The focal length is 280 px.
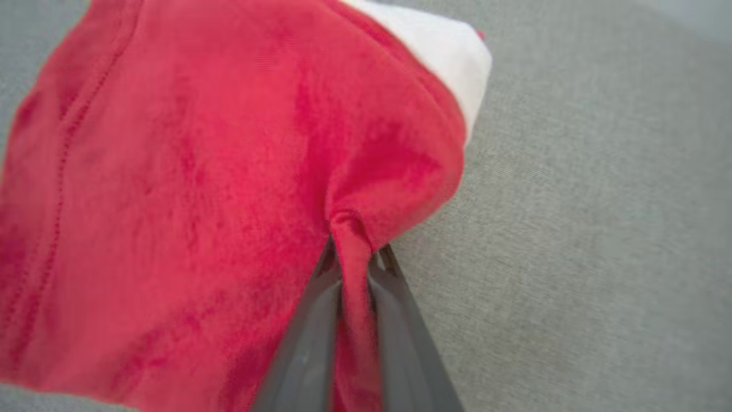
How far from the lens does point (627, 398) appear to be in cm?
11.6

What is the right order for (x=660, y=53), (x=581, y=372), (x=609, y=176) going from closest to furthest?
(x=581, y=372)
(x=609, y=176)
(x=660, y=53)

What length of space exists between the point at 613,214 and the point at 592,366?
0.07 metres

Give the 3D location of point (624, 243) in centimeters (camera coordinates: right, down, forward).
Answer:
(12.4, 1.9, 13.0)

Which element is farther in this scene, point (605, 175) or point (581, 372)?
point (605, 175)

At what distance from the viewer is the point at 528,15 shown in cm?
16.4

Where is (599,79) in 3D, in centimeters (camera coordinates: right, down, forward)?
(13.3, -7.0, 15.4)

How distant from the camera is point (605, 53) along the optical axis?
0.16 meters

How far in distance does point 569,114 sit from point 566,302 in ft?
0.31

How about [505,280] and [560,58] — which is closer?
[505,280]

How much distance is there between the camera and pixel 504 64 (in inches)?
5.94

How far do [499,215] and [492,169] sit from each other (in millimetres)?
23

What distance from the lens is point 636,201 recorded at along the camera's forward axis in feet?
0.45

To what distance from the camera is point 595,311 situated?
0.12 meters

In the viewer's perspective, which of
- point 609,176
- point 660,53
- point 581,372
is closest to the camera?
point 581,372

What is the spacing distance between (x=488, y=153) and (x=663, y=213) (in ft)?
0.31

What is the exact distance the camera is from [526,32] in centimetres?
16.0

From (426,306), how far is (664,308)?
0.375 feet

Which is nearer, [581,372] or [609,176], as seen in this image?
[581,372]

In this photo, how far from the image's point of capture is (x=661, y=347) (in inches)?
4.77

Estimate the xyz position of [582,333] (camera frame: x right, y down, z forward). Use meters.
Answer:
(0.096, 0.057, 0.121)

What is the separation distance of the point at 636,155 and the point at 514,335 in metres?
0.12

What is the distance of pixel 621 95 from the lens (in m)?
0.15
